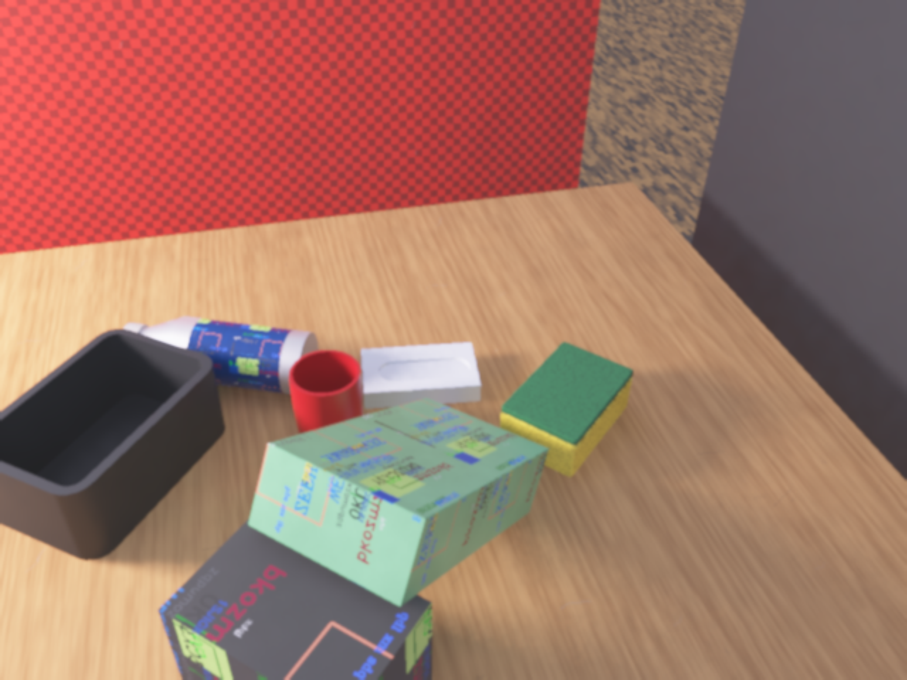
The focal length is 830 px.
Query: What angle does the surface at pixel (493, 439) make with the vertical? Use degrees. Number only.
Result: 61
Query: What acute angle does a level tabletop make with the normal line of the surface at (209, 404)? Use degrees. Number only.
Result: 0
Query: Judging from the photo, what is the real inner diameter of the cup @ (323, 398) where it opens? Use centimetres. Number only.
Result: 5
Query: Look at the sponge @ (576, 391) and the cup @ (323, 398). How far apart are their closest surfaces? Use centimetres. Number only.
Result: 10
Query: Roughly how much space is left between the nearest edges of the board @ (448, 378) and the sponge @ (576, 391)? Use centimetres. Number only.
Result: 4
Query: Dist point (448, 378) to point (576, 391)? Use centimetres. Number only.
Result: 11
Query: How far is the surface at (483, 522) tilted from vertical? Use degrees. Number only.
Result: 0
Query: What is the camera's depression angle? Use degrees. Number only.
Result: 38
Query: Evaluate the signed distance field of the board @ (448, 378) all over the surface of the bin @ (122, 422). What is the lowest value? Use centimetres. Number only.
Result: 11
